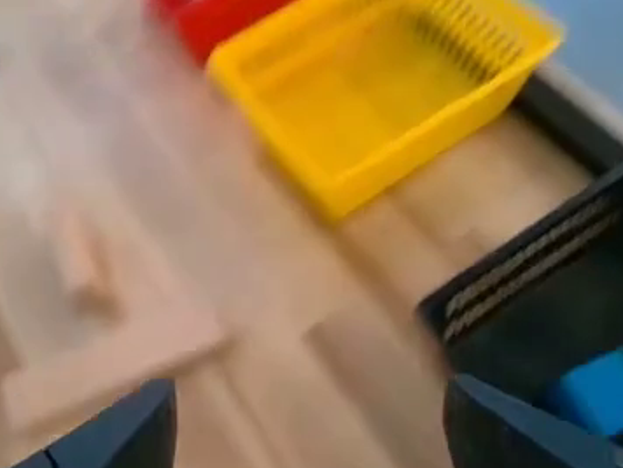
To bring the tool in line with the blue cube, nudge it right.
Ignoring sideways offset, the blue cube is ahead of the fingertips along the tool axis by 11.8 cm.
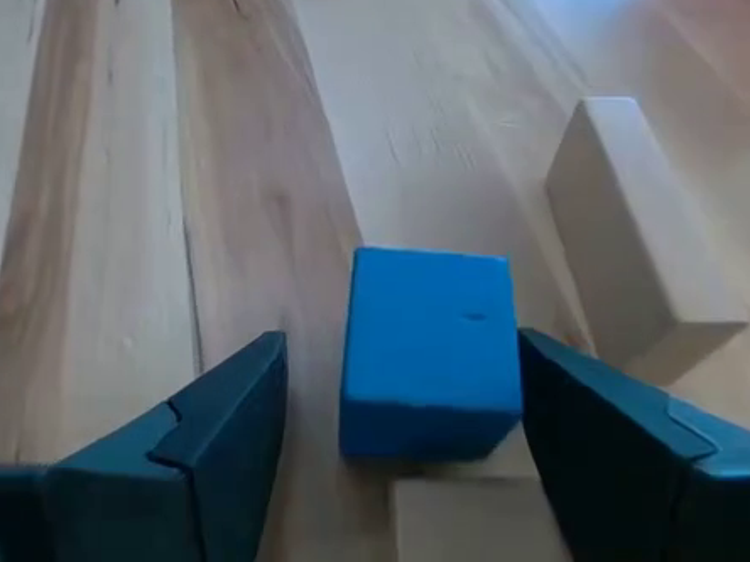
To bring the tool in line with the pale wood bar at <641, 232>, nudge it right.
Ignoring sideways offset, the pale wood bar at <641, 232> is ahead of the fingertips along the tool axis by 0.9 cm.
